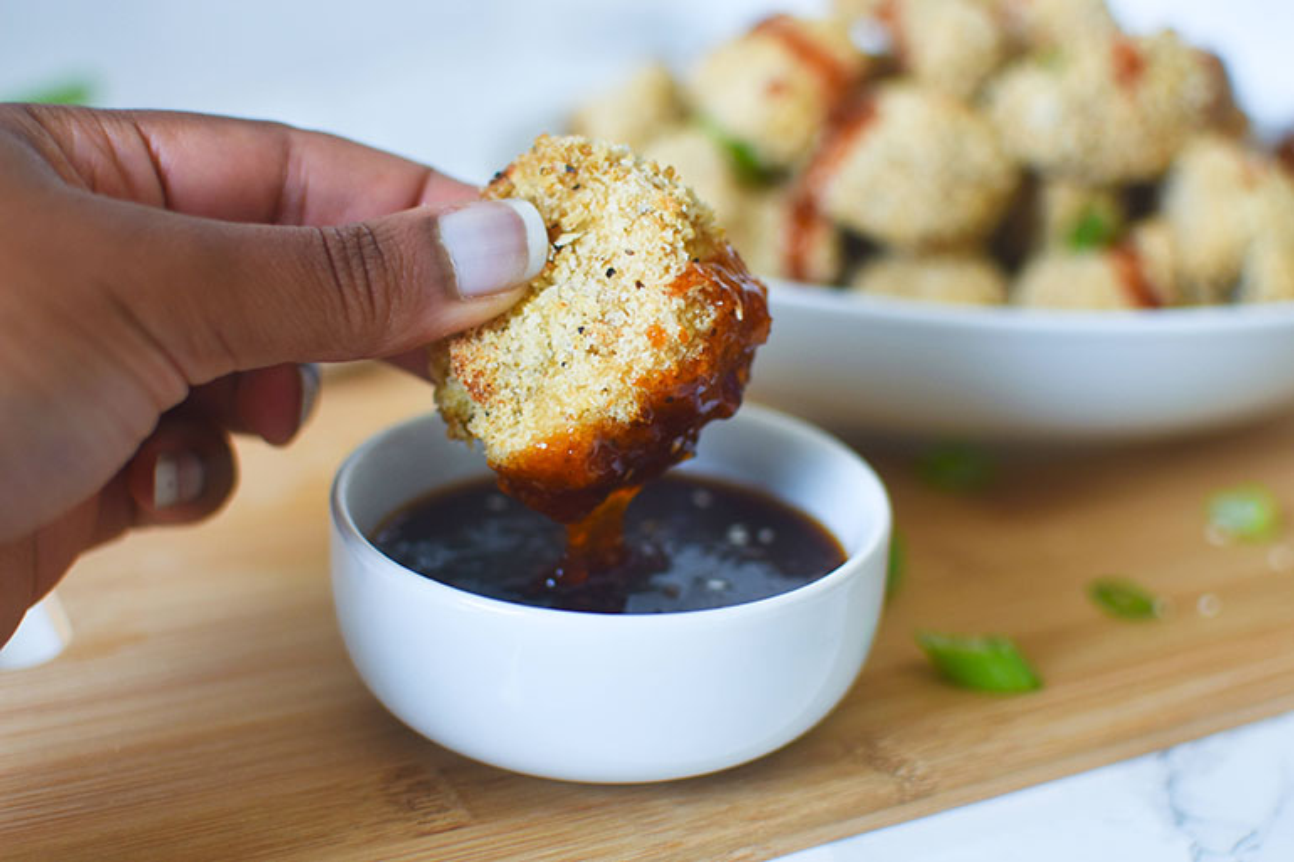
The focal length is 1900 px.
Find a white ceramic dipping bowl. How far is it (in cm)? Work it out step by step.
Pixel: (610, 659)
Endpoints: (343, 634), (878, 614)
Span in the image = sqrt((878 - 343)^2 + (634 - 614)^2) = 535 px
Physical span ≈ 8.6 cm
Distance from the camera = focal length * physical span / span in the image = 1900 * 8.6 / 535 = 30.5 cm
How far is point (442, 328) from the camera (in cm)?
31.0
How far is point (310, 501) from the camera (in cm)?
43.1
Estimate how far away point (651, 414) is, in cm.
30.8
